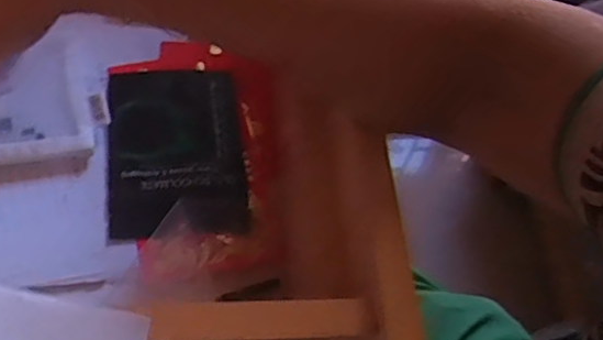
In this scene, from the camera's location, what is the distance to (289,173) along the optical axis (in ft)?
1.38

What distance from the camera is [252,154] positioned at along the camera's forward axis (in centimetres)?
44.9

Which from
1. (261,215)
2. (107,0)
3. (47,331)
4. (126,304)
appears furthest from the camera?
(261,215)

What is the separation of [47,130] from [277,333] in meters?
0.23

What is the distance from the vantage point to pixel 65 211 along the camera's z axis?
1.332ft

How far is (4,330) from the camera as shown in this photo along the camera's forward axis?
0.24m

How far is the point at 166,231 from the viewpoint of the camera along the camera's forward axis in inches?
16.03

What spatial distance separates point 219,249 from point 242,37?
0.501ft

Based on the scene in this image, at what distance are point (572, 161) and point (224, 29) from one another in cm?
16.8

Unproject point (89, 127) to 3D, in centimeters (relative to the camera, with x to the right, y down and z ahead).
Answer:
(-14.2, -2.9, 43.0)

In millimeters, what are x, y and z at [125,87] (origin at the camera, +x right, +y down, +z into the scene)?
(-124, -58, 454)

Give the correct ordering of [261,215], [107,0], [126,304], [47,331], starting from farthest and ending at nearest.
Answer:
[261,215]
[126,304]
[107,0]
[47,331]

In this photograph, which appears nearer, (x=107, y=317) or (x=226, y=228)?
(x=107, y=317)

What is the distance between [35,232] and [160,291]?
8.6 centimetres

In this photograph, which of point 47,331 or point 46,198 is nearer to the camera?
point 47,331

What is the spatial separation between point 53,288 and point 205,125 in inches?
5.69

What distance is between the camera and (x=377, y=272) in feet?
0.98

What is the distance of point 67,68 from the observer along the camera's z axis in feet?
1.48

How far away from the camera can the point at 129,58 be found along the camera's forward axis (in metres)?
0.46

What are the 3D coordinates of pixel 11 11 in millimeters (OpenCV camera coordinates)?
(-145, -79, 317)

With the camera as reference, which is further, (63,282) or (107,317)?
(63,282)

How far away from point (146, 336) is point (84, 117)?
21.0cm

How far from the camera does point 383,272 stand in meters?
0.30
